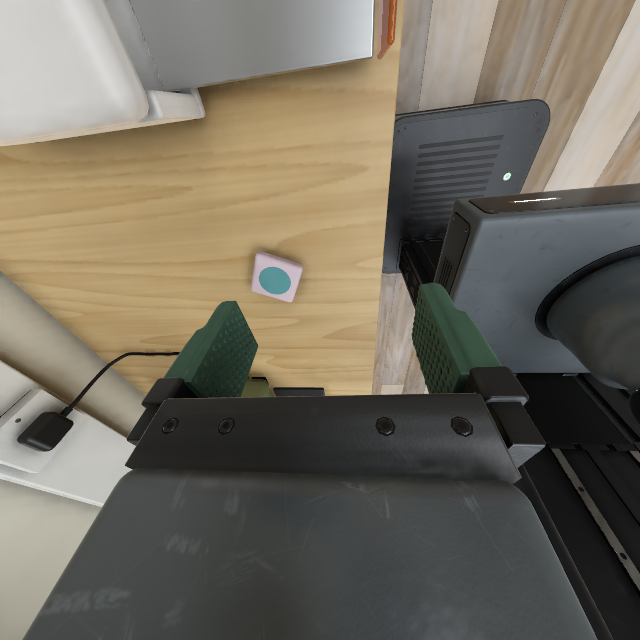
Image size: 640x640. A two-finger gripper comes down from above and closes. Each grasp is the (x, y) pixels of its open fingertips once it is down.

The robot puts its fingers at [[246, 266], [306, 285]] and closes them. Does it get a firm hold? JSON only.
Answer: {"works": true}

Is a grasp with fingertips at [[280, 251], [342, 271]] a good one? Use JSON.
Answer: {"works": false, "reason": "slips"}

